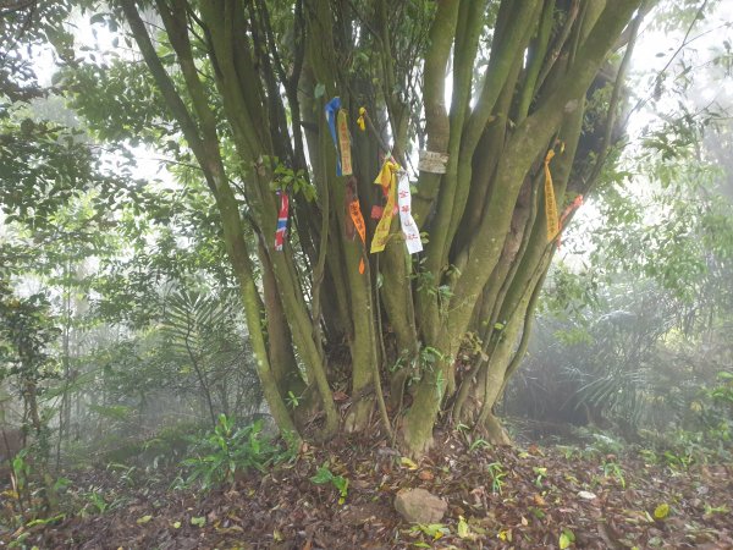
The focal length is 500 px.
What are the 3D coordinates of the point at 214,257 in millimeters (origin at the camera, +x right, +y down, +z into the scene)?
(-1361, -158, 4441)

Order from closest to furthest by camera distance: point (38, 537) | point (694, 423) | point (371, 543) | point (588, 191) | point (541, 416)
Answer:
point (371, 543) < point (38, 537) < point (588, 191) < point (694, 423) < point (541, 416)

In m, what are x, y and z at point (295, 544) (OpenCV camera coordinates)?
(-0.32, 1.19, 2.20)

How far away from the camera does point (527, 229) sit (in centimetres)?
291

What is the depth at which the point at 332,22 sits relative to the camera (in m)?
2.66

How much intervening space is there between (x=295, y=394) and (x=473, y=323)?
119 cm

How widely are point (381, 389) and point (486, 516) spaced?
853 mm

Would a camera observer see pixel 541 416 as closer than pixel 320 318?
No

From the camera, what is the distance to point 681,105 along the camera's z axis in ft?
9.86

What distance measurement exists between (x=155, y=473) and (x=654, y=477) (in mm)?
3724

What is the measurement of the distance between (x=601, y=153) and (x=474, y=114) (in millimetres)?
892

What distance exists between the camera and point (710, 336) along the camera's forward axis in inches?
310

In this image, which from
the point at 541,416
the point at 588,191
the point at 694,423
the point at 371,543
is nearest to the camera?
the point at 371,543

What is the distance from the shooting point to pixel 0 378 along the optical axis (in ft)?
9.23

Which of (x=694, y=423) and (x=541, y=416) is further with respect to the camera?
(x=541, y=416)

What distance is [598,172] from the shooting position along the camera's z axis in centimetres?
299

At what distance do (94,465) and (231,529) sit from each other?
3.11 m

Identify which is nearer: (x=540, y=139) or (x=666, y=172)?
(x=540, y=139)

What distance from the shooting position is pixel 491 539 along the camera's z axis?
2.12m

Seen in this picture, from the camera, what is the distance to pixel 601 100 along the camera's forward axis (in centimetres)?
319

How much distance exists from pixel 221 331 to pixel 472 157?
327cm

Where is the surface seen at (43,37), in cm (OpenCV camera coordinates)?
(-233, -171, 358)

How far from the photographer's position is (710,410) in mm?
5133
